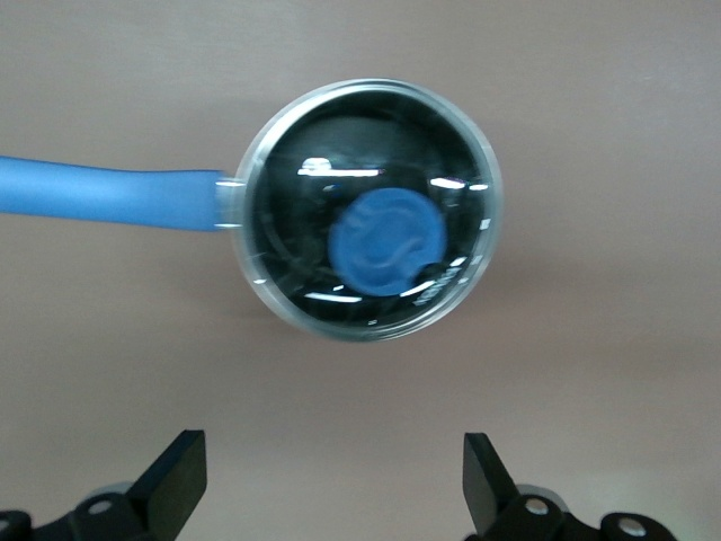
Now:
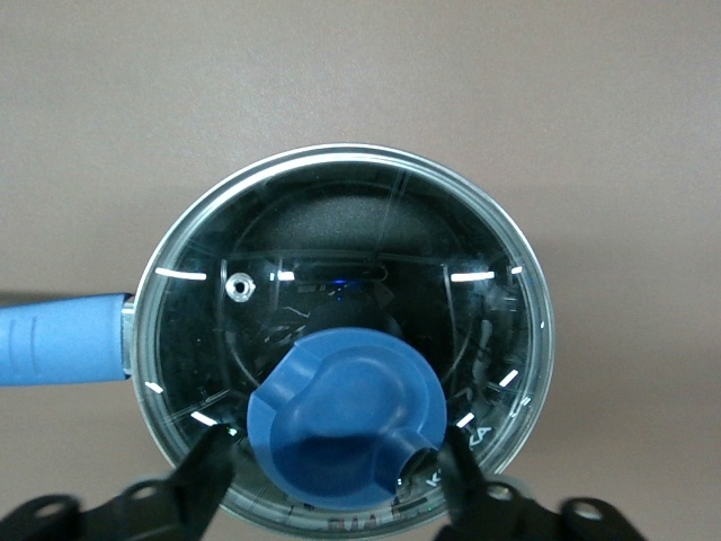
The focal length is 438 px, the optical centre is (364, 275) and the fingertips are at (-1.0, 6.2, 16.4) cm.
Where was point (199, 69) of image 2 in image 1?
[258, 6]
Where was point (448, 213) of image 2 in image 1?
[434, 137]
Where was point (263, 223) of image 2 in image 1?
[316, 133]
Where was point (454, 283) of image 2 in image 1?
[436, 186]
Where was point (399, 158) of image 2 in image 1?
[409, 89]
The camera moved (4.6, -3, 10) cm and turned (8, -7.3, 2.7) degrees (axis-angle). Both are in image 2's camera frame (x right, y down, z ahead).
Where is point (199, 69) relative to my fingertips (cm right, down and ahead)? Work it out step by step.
Match in image 1: (258, 6)
Lens distortion: small
Corrected for the turn = (258, 6) rotated by (-8, 7.3, -2.7) degrees = (311, 92)
Parallax in x = 311 − 199 = 112 px
Pixels from centre = 311 − 364 = -53 px
Depth = (focal length × move right − pixels from centre × move ahead) ÷ parallax = (438 × 4.6 − (-53) × 10) ÷ 112 = (2014.8 − (-530)) ÷ 112 = 2544.8 ÷ 112 = 22.7 cm
Right of the camera = (x − centre x) × depth ÷ focal length = (199 − 364) × 22.7 ÷ 438 = -8.6 cm
Down from the camera = (y − centre y) × depth ÷ focal length = (69 − 275) × 22.7 ÷ 438 = -10.7 cm
From the fingertips = (right, down, depth) − fingertips = (-8.6, -10.7, 22.7) − (-1.0, 6.2, 16.4) = (-7.6, -16.9, 6.3) cm
Between the fingers? no
